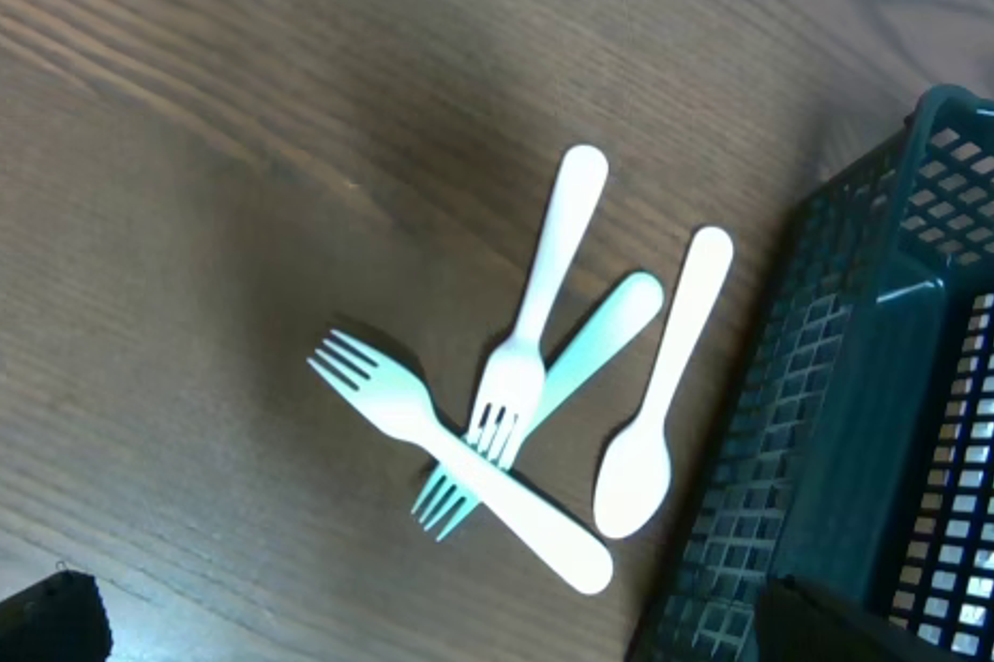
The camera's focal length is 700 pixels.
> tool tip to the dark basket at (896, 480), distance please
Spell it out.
thirteen inches
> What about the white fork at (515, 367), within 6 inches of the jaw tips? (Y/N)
N
